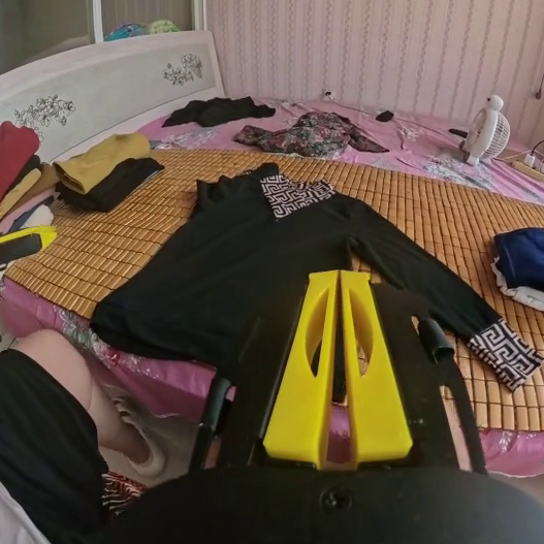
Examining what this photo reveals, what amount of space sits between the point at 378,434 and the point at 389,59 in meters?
1.981

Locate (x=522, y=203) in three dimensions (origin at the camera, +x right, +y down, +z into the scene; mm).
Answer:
(812, -234, 693)

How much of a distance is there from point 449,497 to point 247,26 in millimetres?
2244

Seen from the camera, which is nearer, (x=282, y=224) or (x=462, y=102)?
(x=282, y=224)

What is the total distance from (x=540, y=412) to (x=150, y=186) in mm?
1091

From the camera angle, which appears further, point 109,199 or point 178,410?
point 109,199

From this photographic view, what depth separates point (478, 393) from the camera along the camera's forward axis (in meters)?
0.319

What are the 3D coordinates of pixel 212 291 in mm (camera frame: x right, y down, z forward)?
(-104, 33, 501)

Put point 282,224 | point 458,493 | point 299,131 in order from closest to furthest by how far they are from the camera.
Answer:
1. point 458,493
2. point 282,224
3. point 299,131

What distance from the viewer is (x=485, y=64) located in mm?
1127

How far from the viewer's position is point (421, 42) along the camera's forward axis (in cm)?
122.8

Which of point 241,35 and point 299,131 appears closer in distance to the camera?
point 299,131

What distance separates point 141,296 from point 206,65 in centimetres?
183.7

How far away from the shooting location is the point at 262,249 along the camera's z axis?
0.579 meters

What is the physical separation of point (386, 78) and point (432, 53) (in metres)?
0.332

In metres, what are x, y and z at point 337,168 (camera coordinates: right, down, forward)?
(0.197, -0.330, 0.869)

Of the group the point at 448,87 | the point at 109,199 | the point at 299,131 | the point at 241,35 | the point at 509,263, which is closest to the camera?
the point at 509,263

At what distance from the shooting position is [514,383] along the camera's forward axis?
0.304m

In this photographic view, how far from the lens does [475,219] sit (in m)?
0.632

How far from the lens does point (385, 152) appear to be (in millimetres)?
979

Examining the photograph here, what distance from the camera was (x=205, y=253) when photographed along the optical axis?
1.891 ft

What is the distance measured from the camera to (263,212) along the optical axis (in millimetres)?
676

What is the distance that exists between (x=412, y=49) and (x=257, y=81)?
104.1cm
